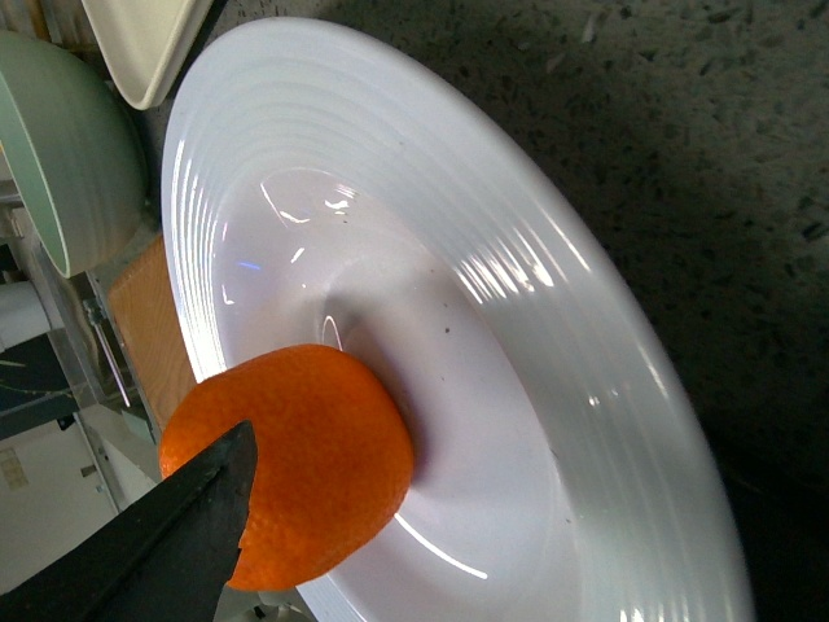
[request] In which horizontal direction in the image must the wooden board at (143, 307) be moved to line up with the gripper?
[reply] right
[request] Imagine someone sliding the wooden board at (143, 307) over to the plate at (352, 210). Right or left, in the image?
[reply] right
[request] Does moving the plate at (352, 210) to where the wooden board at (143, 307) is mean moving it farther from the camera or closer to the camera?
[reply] farther
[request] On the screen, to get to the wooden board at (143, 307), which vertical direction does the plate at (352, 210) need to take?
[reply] down
